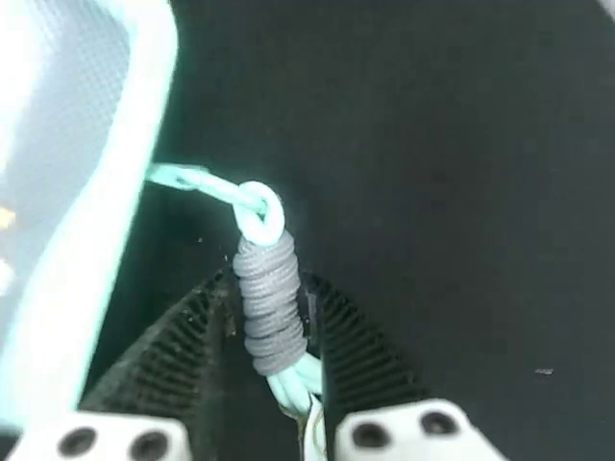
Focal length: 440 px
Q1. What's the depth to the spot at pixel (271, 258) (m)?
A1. 0.131 meters

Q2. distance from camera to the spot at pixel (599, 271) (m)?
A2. 0.228 meters

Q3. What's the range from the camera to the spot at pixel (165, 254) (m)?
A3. 0.151 meters

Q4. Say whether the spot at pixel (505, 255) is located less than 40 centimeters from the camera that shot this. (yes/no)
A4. yes

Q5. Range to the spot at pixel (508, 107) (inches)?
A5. 7.7 inches

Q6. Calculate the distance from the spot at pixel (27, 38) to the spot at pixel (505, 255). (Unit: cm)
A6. 20.3 centimeters

